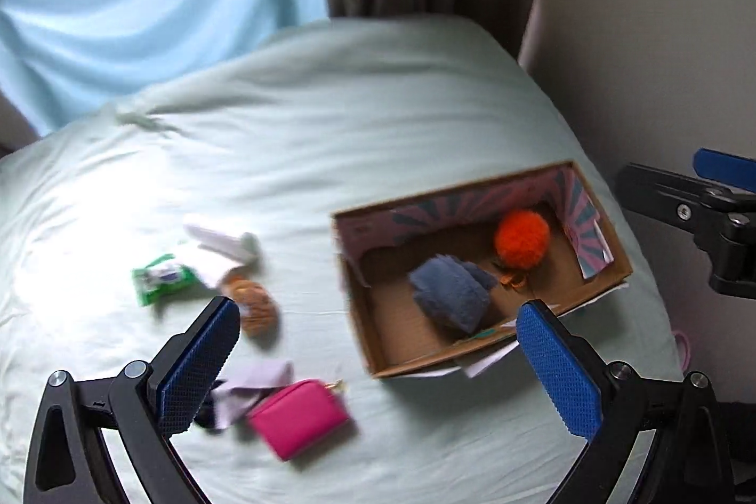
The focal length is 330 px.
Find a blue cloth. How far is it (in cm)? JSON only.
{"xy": [451, 290], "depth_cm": 32.6}
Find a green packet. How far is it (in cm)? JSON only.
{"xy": [164, 276], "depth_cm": 36.8}
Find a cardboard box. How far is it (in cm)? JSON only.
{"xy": [383, 240], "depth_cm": 39.5}
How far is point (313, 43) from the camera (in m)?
0.579
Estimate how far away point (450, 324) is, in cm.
34.2
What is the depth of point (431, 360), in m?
0.267
